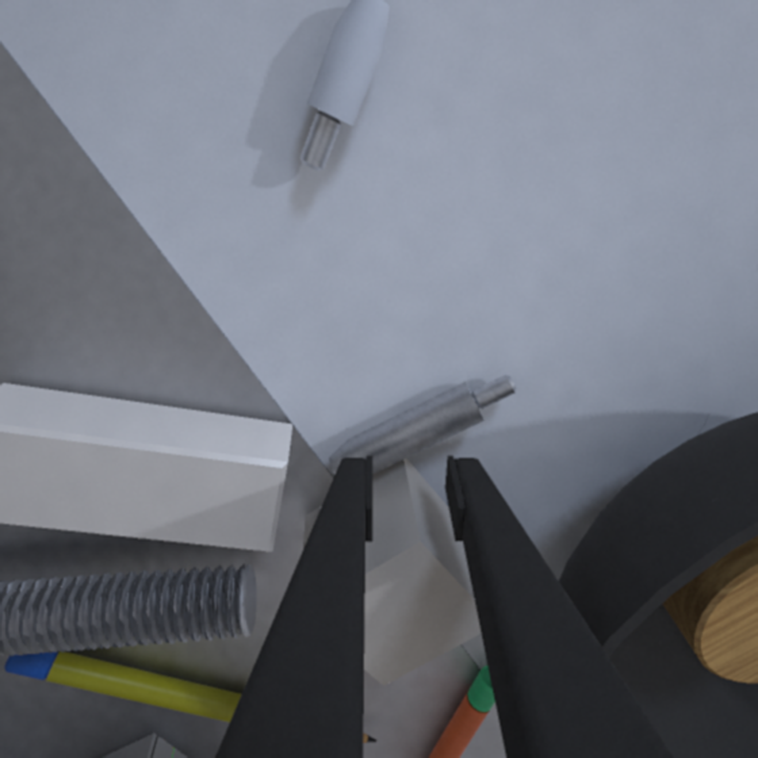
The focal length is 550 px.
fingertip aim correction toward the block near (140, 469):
Left 2.5 inches; up 0.2 inches
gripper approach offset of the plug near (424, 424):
0.3 inches
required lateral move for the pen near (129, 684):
Left
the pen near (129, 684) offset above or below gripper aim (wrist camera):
Down 3.4 inches
